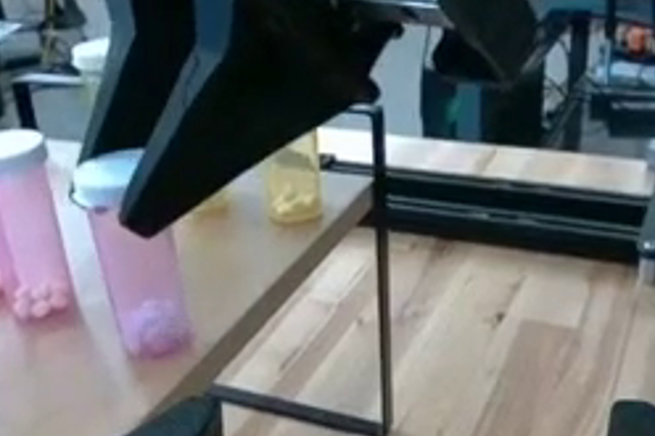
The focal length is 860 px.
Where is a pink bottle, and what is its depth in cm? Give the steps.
Location: (141, 260)
Edges: (103, 155), (168, 353)
Span in pixels = sqrt((168 - 103)**2 + (353 - 155)**2) = 208 px
Actual span ~ 6.5 cm
Distance from the camera = focal length * actual span / span in pixels = 860 * 6.5 / 208 = 26.9 cm
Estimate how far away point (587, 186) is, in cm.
67.6
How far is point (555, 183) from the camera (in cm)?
68.6
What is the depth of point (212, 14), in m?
0.233
